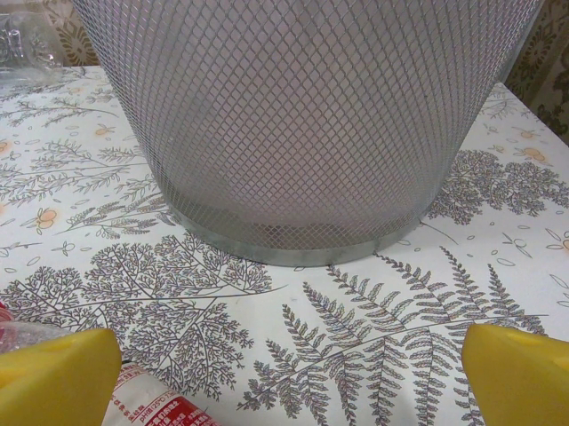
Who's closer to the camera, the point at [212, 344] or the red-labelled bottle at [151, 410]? the red-labelled bottle at [151, 410]
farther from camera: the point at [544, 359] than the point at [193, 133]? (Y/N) N
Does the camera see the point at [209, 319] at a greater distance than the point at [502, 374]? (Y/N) Y
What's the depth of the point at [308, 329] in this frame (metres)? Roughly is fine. approximately 0.18 metres
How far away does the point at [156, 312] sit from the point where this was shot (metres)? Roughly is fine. approximately 0.18 metres
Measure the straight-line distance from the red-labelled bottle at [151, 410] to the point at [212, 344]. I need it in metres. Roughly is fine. approximately 0.06 metres
